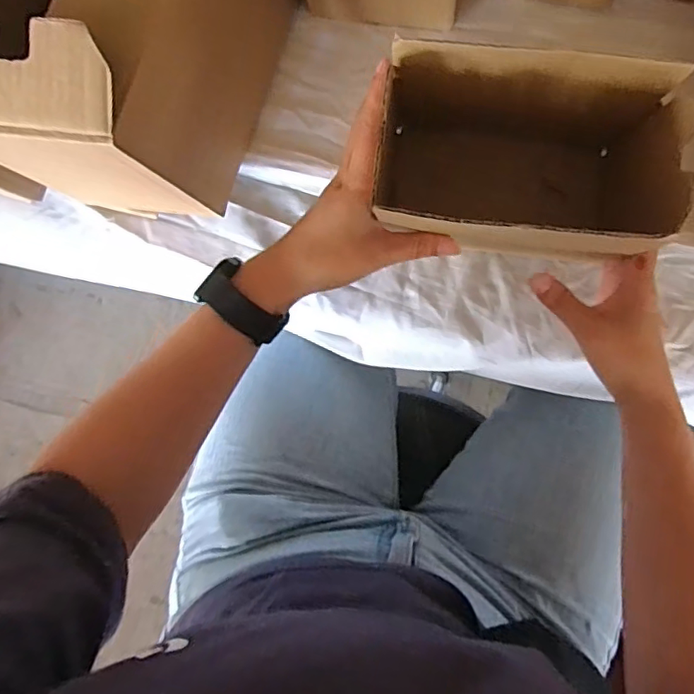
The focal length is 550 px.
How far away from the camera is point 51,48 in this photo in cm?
29.9

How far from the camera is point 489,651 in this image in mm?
312

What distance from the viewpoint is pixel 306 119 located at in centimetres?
48.0

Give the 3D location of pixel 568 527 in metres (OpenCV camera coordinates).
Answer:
(0.203, 0.156, 0.519)

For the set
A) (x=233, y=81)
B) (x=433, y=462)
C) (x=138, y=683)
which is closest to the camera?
(x=138, y=683)

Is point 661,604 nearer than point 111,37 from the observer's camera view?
No

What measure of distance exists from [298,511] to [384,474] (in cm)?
9.7

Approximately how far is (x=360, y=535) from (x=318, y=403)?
12.4cm

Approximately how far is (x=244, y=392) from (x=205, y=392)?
0.604 feet

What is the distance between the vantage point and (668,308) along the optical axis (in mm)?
433

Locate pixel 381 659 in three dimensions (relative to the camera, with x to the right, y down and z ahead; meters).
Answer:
(0.019, 0.142, 0.288)

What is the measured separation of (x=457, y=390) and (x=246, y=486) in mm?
610

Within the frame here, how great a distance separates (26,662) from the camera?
0.824 feet

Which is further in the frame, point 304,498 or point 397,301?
point 304,498

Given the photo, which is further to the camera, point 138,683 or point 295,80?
point 295,80

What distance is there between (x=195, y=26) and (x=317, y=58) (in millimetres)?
161

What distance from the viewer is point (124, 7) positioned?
0.975ft

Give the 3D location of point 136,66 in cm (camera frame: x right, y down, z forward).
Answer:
(-12.0, -16.3, 30.6)

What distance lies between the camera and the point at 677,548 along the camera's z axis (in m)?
0.351

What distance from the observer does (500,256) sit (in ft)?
1.483

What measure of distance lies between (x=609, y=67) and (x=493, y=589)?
42.5 cm

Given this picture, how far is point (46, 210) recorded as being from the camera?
50.0 cm

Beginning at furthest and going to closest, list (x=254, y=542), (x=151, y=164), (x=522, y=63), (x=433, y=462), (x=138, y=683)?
(x=433, y=462), (x=254, y=542), (x=151, y=164), (x=522, y=63), (x=138, y=683)
